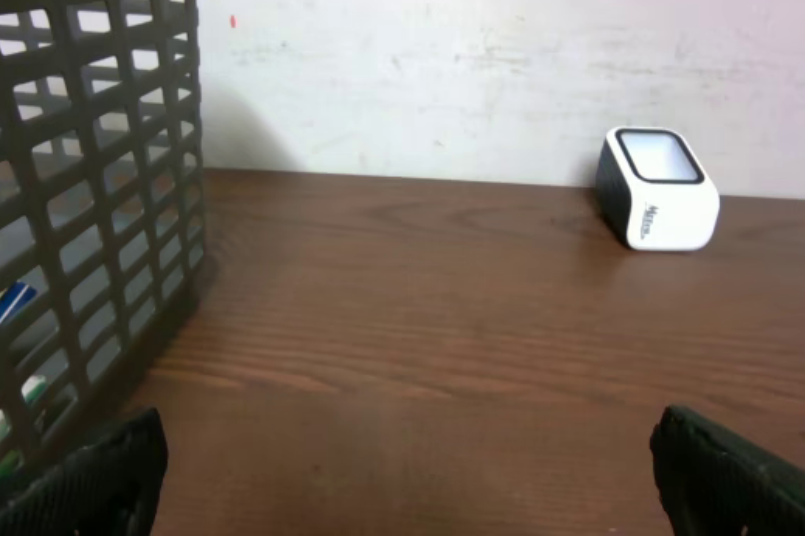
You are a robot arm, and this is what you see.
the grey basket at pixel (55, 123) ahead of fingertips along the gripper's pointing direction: 12.6 cm
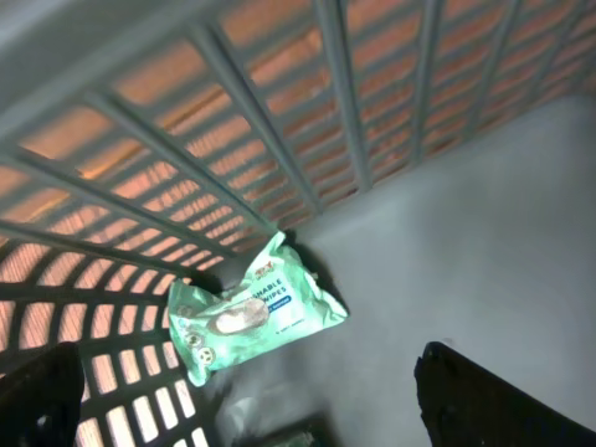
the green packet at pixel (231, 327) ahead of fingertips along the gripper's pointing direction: 14.8 cm
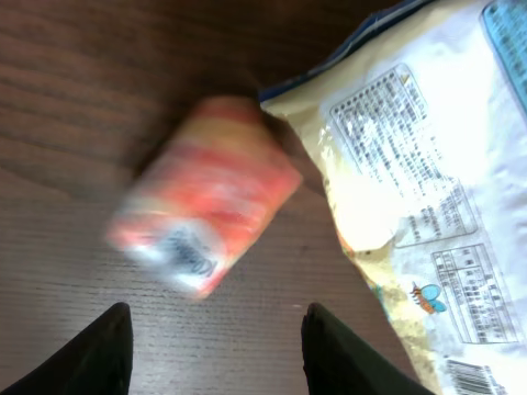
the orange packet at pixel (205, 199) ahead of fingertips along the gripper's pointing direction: 6.0 cm
